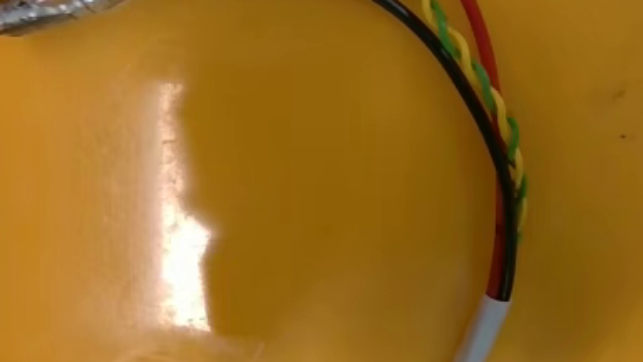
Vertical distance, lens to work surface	9 centimetres
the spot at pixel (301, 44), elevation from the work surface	0 centimetres
